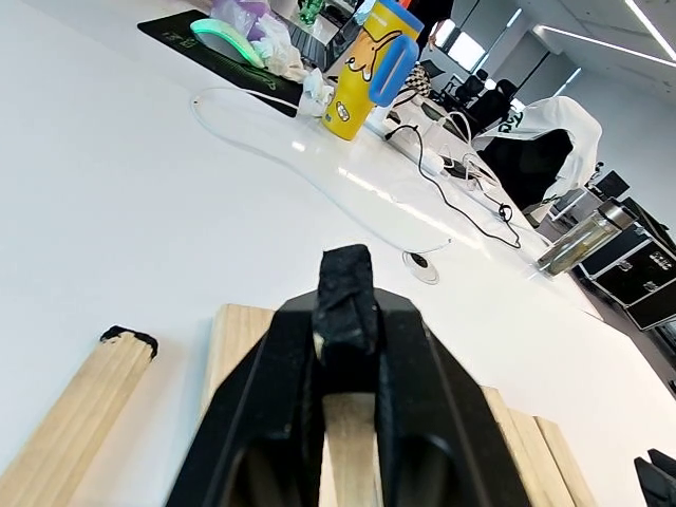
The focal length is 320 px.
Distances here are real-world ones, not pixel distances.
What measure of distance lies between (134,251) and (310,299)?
18.6 cm

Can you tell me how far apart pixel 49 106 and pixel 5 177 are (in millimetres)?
99

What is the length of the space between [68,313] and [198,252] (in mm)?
88

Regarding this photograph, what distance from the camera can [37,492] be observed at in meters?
0.115

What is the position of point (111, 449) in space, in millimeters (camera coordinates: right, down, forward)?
(-104, 77, 142)

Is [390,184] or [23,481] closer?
[23,481]

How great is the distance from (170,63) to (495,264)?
1.926 ft

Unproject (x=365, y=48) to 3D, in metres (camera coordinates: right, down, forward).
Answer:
(0.034, -0.365, 0.511)

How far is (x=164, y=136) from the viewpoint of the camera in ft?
1.017

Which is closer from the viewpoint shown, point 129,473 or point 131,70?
point 129,473

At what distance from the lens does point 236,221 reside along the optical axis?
28.5cm

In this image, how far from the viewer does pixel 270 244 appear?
29.1 centimetres

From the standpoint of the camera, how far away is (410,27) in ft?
1.588

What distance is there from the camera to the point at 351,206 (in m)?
0.428

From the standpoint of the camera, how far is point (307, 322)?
0.246 feet

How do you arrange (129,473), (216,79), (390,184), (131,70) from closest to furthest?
(129,473), (131,70), (216,79), (390,184)

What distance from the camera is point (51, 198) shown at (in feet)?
0.678

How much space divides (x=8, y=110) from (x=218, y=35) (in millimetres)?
410

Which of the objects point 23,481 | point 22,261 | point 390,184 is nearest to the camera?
point 23,481

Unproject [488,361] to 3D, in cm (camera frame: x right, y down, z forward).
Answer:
(16.0, 9.4, 35.7)

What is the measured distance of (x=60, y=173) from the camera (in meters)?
0.222

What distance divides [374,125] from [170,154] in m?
0.545

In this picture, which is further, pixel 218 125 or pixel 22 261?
pixel 218 125
